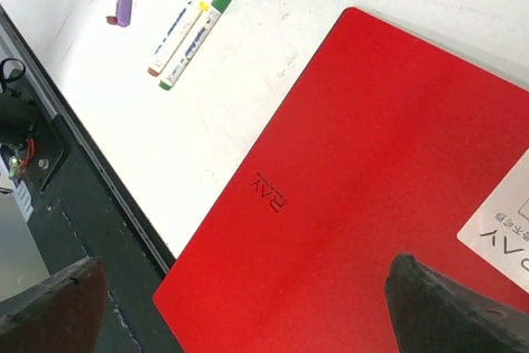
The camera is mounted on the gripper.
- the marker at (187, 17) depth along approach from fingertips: 37.0 centimeters
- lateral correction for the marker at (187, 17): left
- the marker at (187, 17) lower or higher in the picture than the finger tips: higher
